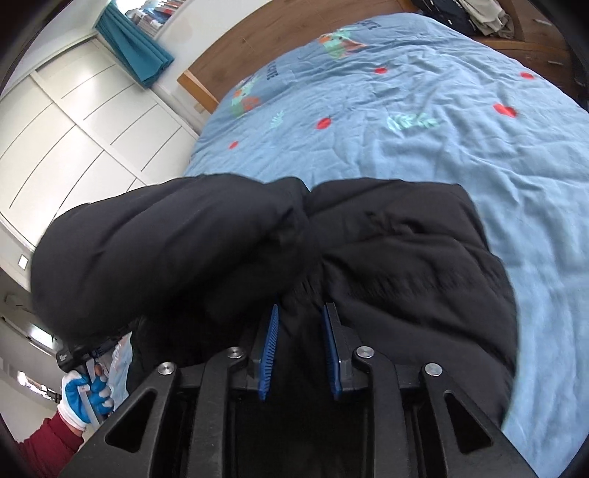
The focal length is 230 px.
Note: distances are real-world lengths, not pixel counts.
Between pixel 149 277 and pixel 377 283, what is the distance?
0.416ft

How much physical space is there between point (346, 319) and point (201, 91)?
1713mm

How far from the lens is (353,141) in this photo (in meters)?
0.336

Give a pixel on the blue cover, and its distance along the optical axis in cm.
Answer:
(442,129), 23.9 cm

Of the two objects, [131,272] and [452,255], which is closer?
[131,272]

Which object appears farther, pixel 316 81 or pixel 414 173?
pixel 316 81

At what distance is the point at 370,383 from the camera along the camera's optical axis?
0.200 feet

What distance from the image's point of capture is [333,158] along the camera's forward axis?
0.343m

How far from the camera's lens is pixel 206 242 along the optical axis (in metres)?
0.104

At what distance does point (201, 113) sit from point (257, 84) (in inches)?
31.34

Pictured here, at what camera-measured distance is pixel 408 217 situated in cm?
14.5

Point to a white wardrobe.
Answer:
(73, 121)

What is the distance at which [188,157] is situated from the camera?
4.778 ft

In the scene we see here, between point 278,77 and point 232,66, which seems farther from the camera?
point 232,66

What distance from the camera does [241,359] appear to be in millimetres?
72

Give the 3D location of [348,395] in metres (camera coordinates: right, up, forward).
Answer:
(0.016, -0.047, 0.062)

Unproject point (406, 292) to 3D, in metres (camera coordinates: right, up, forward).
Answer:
(0.063, -0.024, 0.121)

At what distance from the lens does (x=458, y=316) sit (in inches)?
3.88

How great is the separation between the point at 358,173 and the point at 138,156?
4.761 feet
